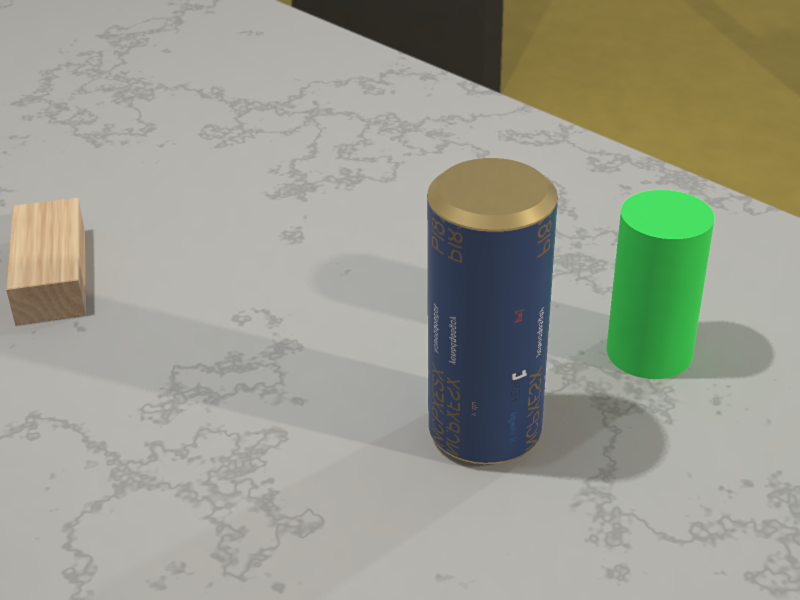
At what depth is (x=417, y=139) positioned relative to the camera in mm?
804

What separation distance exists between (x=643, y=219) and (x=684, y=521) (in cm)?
13.9

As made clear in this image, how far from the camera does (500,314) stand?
502mm

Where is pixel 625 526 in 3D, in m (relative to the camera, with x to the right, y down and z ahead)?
(0.097, 0.097, 0.525)

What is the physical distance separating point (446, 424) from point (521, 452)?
0.122 feet

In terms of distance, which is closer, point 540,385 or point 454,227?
point 454,227

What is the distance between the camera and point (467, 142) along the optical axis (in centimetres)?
79.9

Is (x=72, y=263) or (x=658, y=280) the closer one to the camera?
(x=658, y=280)

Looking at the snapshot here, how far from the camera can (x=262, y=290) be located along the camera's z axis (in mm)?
670

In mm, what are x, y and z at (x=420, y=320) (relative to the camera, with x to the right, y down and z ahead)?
(11, 11, 645)

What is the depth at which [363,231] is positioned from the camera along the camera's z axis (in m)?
0.72

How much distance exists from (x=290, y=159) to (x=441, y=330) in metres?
0.30

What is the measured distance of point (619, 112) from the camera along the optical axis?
252.9 centimetres

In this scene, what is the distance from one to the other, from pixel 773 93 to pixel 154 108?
201.0 cm

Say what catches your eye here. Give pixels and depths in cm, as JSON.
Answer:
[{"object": "cylinder", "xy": [658, 282], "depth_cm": 57.0}]

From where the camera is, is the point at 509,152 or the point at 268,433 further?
the point at 509,152

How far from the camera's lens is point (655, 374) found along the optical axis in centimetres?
60.2

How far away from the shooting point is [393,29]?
2.66 m
